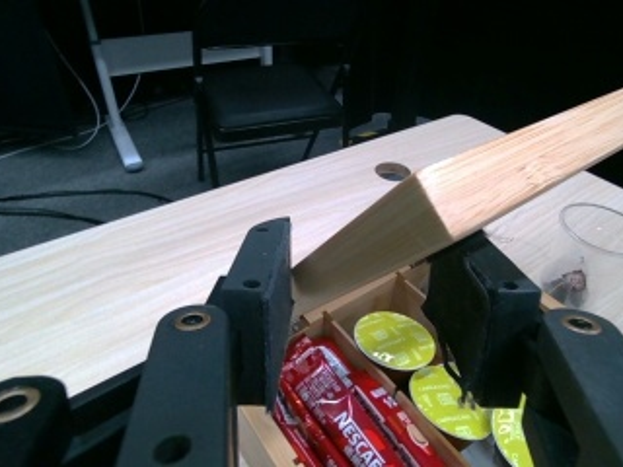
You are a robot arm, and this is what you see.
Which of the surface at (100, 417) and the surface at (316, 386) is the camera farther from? The surface at (316, 386).
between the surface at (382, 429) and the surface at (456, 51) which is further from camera The surface at (456, 51).
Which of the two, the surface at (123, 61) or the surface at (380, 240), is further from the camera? The surface at (123, 61).
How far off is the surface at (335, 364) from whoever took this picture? About 25.2 cm.
